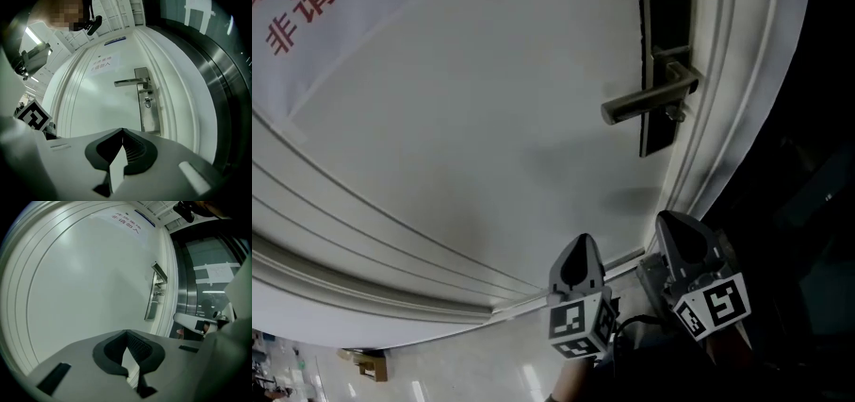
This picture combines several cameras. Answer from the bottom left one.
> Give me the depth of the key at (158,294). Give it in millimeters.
about 279 millimeters
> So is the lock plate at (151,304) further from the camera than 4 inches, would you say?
yep
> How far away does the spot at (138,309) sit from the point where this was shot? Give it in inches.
about 9.2 inches
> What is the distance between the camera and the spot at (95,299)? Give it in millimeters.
about 152 millimeters
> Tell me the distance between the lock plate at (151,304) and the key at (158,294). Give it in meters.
about 0.069 meters
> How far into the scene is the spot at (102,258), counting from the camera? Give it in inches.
about 6.0 inches
